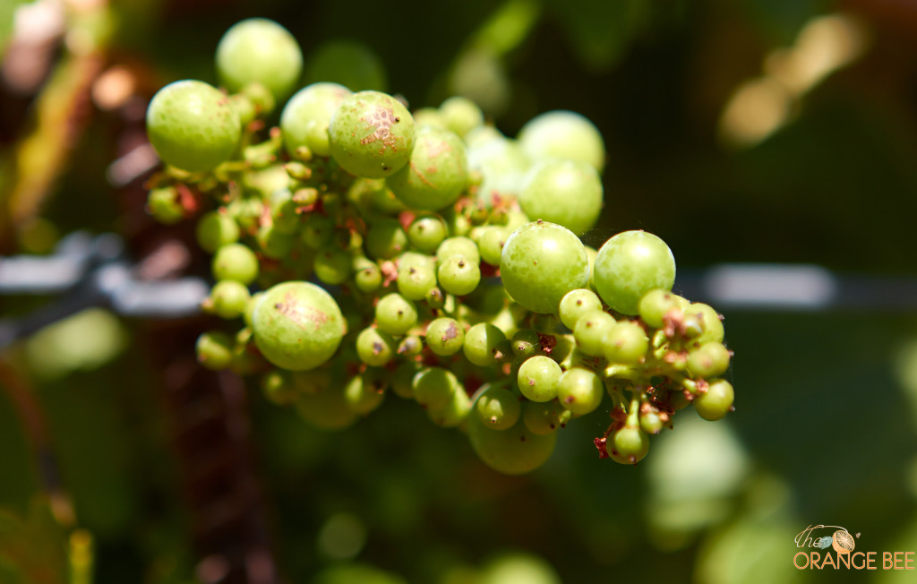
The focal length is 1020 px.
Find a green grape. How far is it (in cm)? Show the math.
Location: (192, 125)
Edge pixels: (152, 98), (232, 152)
Apparent span = sqrt((232 - 152)^2 + (152 - 98)^2) = 97 px
Actual span: about 1.2 cm
Depth = focal length * actual span / apparent span = 1020 * 1.2 / 97 = 12.6 cm
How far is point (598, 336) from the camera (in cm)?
11.2
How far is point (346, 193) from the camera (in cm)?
13.5
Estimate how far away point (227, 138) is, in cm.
13.4
